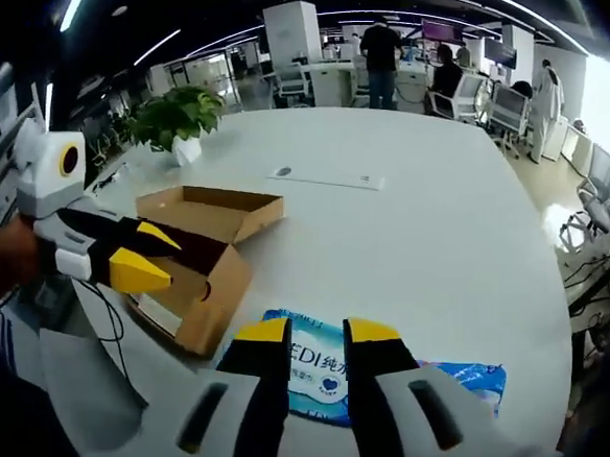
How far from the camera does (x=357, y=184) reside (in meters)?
0.479

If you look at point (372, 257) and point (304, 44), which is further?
point (304, 44)

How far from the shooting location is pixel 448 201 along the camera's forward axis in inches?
15.66

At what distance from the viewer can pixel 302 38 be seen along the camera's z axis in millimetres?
3426

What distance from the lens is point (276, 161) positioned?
0.610 meters

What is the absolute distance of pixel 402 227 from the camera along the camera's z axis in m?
0.372

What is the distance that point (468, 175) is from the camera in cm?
45.1

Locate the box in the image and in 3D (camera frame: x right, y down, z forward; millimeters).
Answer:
(205, 247), at (-158, 31, 322)

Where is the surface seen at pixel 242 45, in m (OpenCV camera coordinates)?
(-1.687, -4.715, 4.050)

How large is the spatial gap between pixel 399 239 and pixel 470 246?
14.1 centimetres

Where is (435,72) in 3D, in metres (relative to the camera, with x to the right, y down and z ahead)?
(1.490, -1.815, 1.735)

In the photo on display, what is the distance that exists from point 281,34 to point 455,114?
4.164 m

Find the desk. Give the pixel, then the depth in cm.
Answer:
(419, 217), 38.2 cm

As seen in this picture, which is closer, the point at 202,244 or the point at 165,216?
the point at 202,244

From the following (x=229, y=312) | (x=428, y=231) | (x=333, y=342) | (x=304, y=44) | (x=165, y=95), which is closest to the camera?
(x=333, y=342)

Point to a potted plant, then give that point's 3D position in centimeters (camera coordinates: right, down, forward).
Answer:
(180, 117), at (-41.7, -36.2, 57.4)

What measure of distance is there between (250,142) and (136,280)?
0.729m

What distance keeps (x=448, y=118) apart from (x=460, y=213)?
2.144 meters

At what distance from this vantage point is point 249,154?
0.673 meters

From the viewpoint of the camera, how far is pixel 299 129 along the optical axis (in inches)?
29.92
